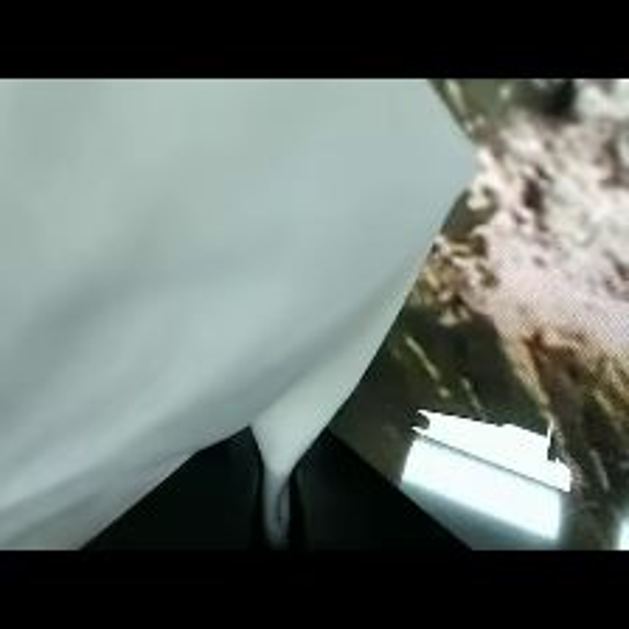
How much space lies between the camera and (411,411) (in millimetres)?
130

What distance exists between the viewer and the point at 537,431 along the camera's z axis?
0.121 meters

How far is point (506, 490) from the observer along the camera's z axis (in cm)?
12.9

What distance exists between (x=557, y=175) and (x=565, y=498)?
6.2 centimetres

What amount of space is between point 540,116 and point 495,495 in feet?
0.238

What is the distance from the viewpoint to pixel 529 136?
0.101 meters

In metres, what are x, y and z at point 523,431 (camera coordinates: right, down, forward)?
(0.047, 0.016, 0.122)

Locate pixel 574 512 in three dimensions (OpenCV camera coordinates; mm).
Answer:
(58, 32, 125)

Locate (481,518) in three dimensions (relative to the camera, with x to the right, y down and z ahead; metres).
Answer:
(0.043, 0.035, 0.134)

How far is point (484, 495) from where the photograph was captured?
0.430 feet

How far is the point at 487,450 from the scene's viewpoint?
0.416 ft

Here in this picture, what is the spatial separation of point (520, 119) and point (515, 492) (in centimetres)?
7.1

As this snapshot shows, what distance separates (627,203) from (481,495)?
62mm

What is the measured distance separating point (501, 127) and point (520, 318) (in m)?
0.033

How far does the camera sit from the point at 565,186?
10.2 centimetres

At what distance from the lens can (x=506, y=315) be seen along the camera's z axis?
11.4cm

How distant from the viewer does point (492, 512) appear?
0.433 ft
